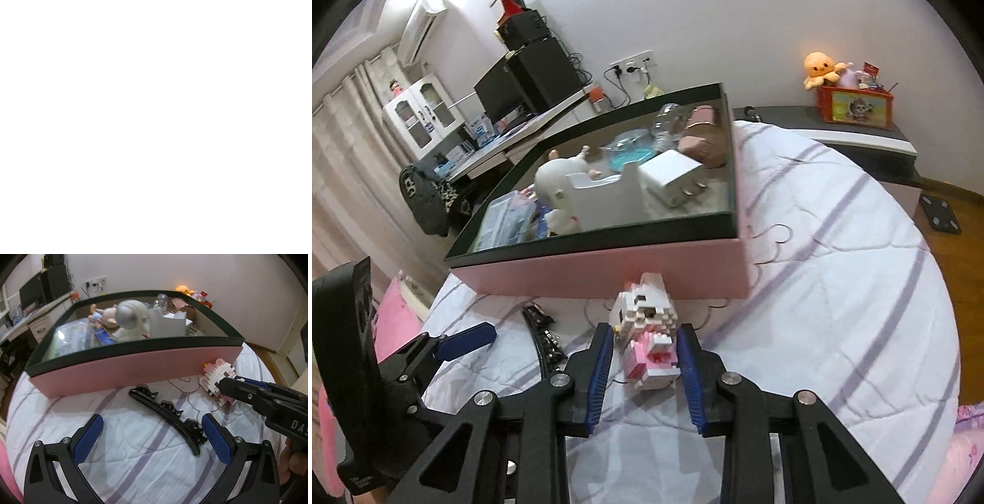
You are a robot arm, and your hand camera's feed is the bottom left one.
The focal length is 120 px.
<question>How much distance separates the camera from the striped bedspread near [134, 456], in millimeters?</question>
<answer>91 millimeters</answer>
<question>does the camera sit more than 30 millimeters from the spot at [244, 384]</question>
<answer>Yes</answer>
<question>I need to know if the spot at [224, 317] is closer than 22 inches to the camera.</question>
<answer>No</answer>
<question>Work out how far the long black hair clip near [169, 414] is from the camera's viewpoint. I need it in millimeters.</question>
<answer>110 millimeters</answer>
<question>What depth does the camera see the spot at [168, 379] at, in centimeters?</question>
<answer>14.1 centimeters</answer>
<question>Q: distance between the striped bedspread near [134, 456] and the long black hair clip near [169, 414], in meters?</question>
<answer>0.052 meters</answer>
